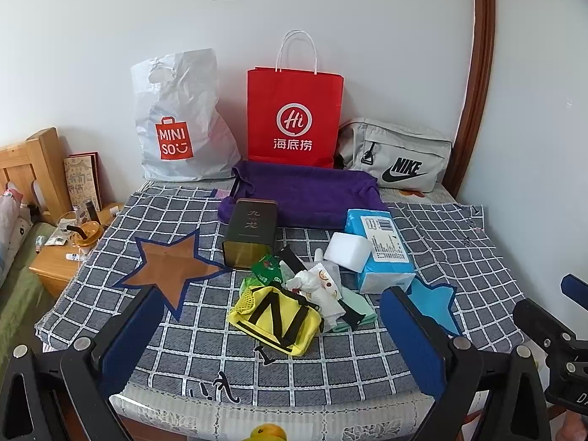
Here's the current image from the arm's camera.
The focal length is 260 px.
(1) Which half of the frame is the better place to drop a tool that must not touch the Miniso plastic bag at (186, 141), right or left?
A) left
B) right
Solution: B
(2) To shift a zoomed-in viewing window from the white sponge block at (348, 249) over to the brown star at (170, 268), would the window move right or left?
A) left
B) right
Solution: A
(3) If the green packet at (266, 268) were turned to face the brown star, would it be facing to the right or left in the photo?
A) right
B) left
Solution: B
